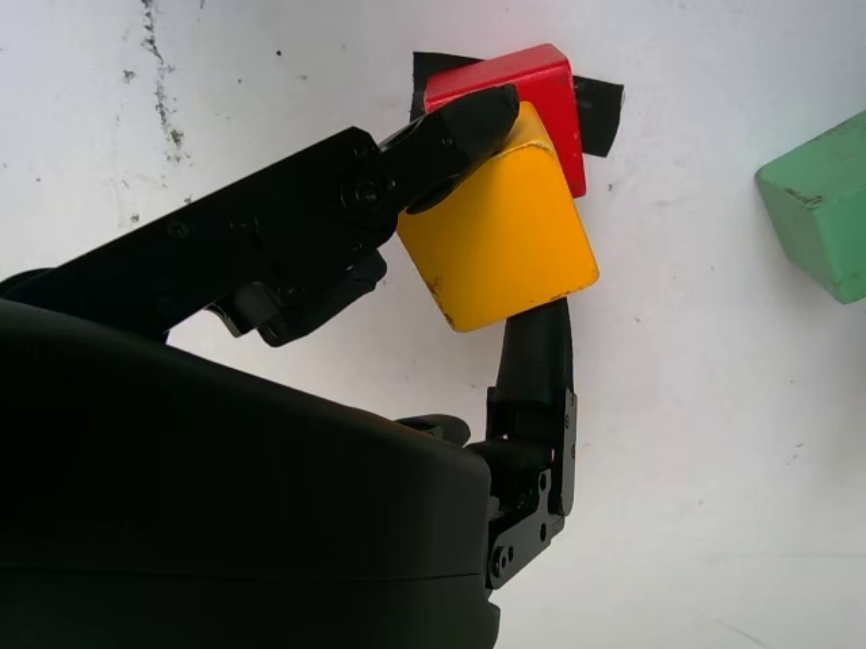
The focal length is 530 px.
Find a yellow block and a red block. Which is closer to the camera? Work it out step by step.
Yellow block: pixel (501, 249), depth ≈ 13.5 cm
Red block: pixel (539, 70), depth ≈ 16.7 cm
Depths: 13.5 < 16.7
Answer: yellow block
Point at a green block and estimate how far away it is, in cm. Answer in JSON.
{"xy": [813, 188], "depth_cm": 19.4}
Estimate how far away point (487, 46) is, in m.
0.205
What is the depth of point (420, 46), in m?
0.206
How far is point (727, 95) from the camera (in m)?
0.210
